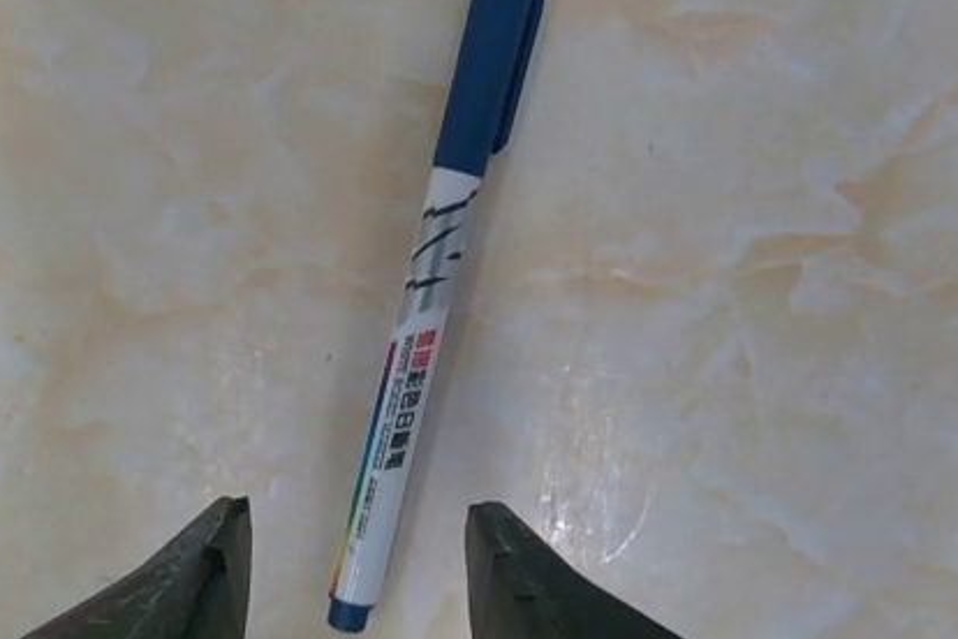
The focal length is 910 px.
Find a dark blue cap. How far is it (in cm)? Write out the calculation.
Position in the image: (505, 10)
Edges: (458, 57), (526, 73)
Apparent size = √((526 − 458)² + (73 − 57)²) = 70 px
Physical size ≈ 1.4 cm
Depth = focal length × physical size / apparent size = 910 × 1.4 / 70 = 18.2 cm
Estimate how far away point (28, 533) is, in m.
0.21
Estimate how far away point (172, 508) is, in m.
0.20
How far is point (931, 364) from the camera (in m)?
0.19
